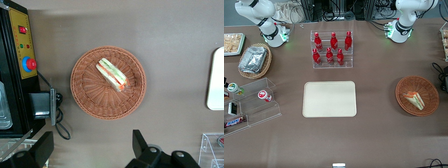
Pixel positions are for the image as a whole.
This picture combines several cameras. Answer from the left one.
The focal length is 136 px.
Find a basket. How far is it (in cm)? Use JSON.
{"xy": [88, 98], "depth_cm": 58.3}
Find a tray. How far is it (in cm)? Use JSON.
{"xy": [217, 80], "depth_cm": 56.5}
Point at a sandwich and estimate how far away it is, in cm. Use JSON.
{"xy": [112, 74], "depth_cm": 46.9}
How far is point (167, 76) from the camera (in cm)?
56.9
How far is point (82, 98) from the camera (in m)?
0.565
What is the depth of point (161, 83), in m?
0.577
